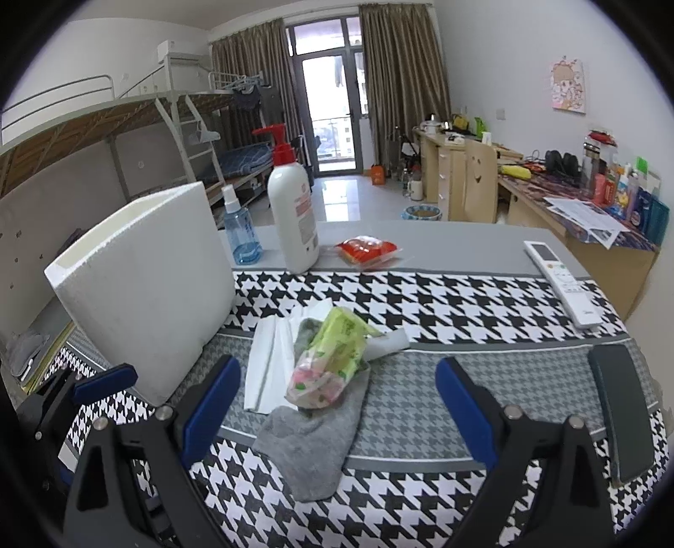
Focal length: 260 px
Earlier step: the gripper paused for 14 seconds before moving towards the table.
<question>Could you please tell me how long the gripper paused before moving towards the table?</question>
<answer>14 seconds</answer>
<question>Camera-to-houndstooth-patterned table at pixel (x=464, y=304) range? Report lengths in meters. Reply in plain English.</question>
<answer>Seen from the camera, the houndstooth-patterned table at pixel (x=464, y=304) lies at a depth of 0.268 m.</answer>
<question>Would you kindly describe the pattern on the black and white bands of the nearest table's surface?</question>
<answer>The black and white bands have a houndstooth pattern.</answer>
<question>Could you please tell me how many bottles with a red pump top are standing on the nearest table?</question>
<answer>There is one bottle with a red pump top on the nearest table.</answer>
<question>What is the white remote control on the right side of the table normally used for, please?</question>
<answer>Operating an appliance from a distance</answer>
